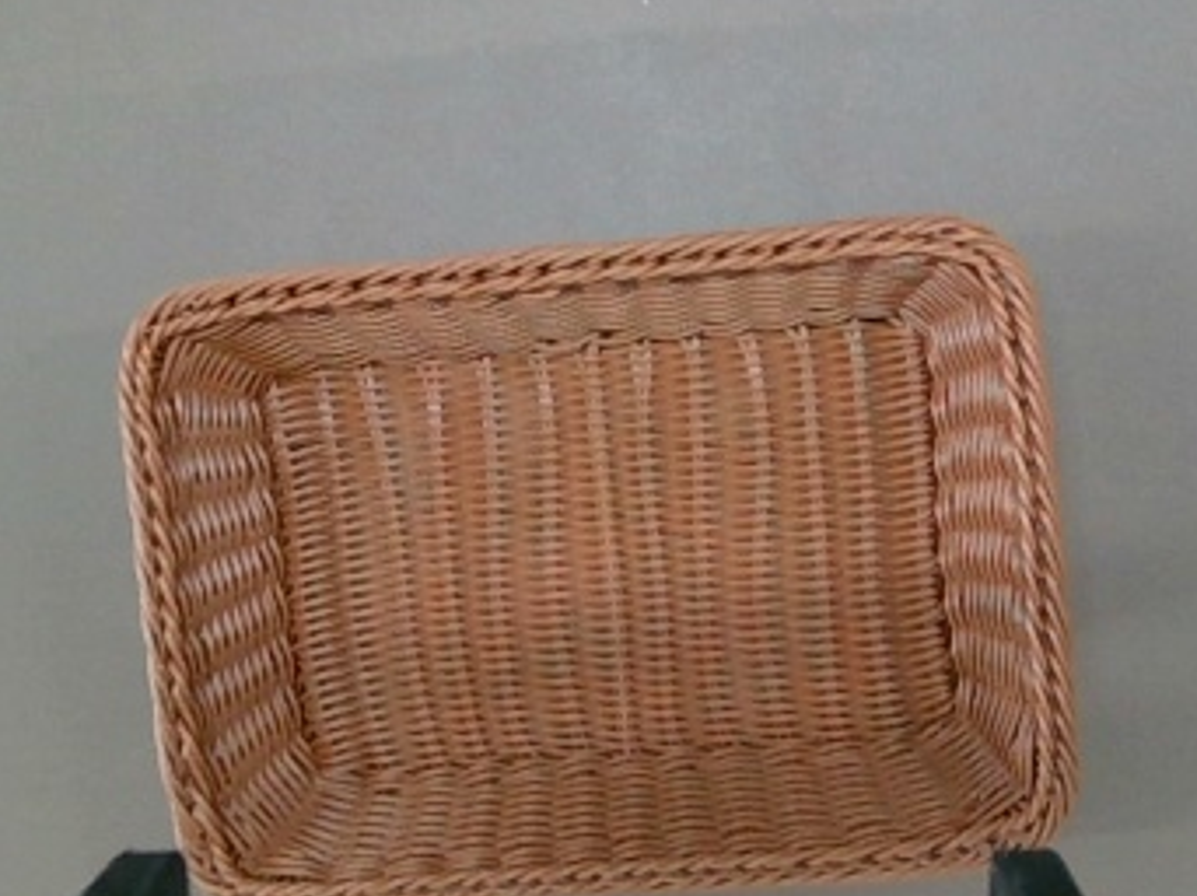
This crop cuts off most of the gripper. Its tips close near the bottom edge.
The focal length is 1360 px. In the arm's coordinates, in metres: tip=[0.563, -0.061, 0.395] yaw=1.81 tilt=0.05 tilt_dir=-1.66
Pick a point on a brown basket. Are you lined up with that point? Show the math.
Brown basket: pixel (603, 271)
Going straight down, the gripper lands at: (705, 456)
Offset right in the image ~ -0.032 m
Offset up in the image ~ 0.075 m
Image right, in the arm's axes = (cos(yaw), sin(yaw)) = (cos(1.81), sin(1.81)) = (-0.237, 0.972)
Image up, in the arm's axes = (-sin(yaw), cos(yaw)) = (-0.972, -0.237)
Move = offset right * image right + offset up * image up = -0.032 * (-0.237, 0.972) + 0.075 * (-0.972, -0.237) = (-0.065, -0.049) m
Target = tip + move = (0.563, -0.061) + (-0.065, -0.049) = (0.498, -0.110) m
Length of the move = sqrt((-0.065)**2 + (-0.049)**2) = 0.081 m
Lined up (within 0.02 m)? 0.081 >= 0.02, so no
